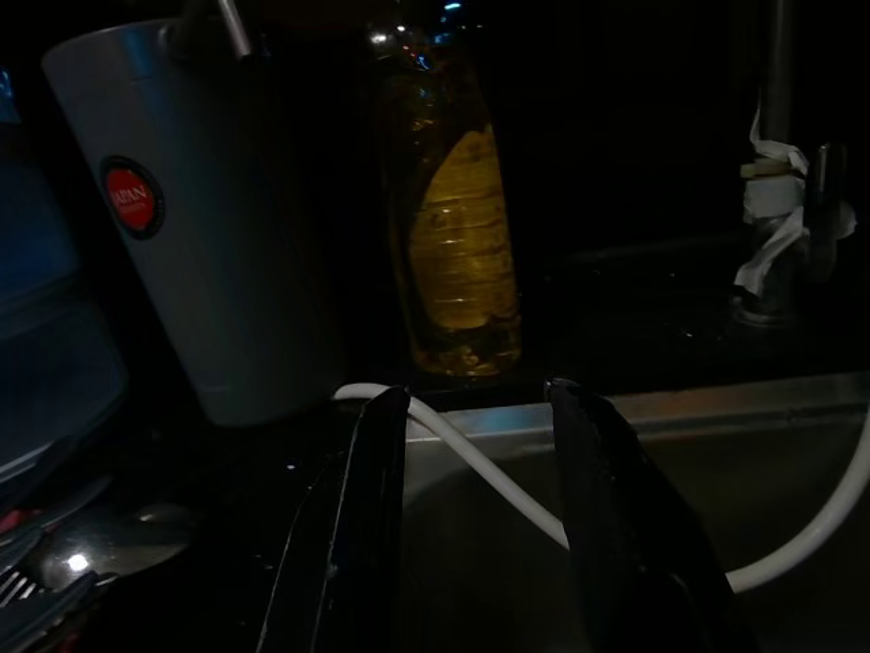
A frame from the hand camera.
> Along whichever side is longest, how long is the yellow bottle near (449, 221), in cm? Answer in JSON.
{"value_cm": 20.7}
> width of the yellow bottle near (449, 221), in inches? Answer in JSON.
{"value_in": 3.0}
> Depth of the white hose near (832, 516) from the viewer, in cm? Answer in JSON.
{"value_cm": 30.0}
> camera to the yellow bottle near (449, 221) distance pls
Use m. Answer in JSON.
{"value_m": 0.361}
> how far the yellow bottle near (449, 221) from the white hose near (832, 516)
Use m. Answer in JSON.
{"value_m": 0.278}
